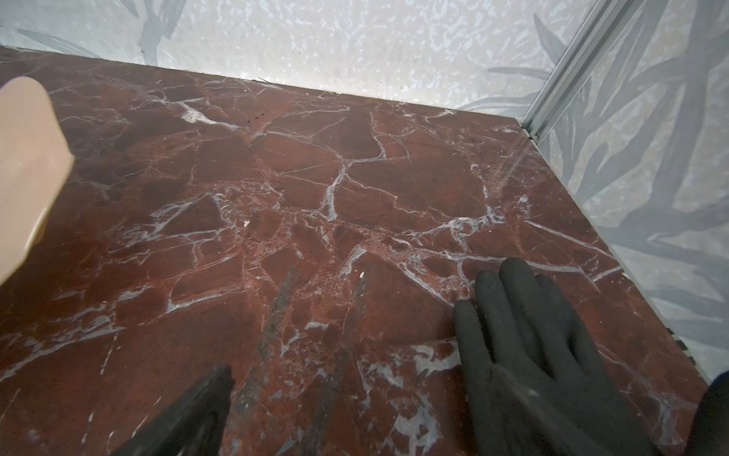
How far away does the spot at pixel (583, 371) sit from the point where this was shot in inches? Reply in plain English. 6.0 inches from the camera.
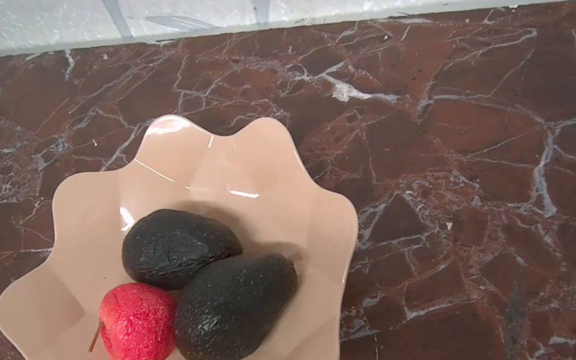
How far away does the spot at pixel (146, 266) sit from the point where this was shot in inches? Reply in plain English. 10.4 inches from the camera.
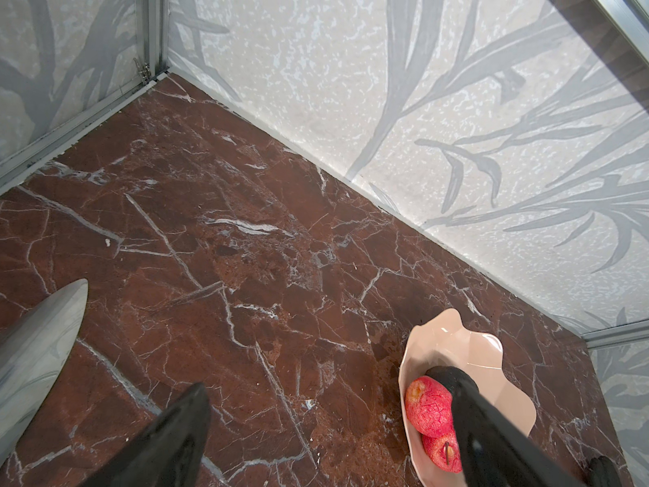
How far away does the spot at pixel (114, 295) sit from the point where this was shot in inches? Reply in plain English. 11.1 inches from the camera.
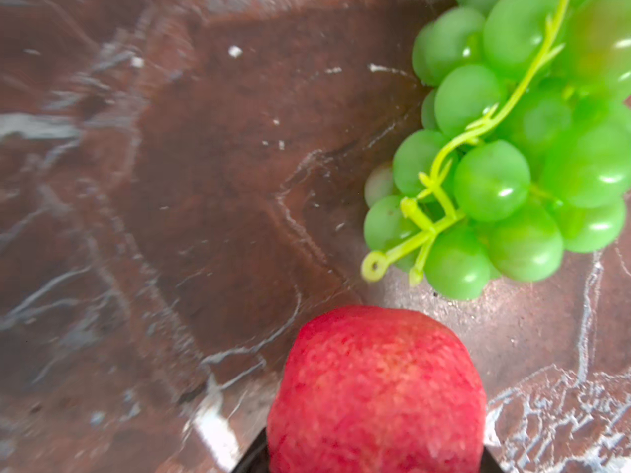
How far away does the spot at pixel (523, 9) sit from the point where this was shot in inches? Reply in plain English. 2.8 inches from the camera.
